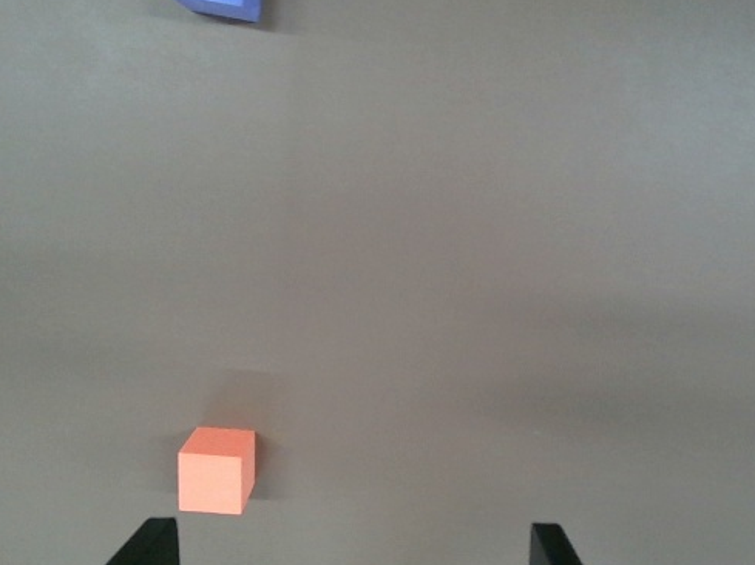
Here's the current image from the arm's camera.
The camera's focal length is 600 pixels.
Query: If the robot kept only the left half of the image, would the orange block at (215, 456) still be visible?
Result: yes
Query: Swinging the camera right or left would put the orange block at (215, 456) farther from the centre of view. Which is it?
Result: right
